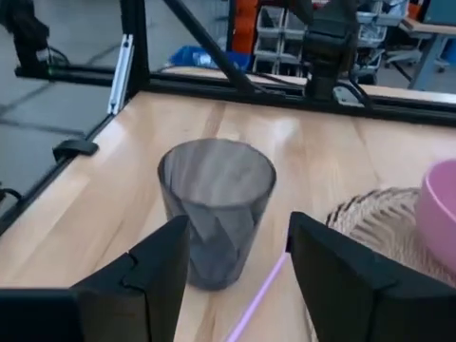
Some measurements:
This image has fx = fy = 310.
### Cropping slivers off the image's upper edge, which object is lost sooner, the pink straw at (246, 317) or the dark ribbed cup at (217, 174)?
The dark ribbed cup.

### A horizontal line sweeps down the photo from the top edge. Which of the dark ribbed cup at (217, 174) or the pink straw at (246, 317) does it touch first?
The dark ribbed cup.

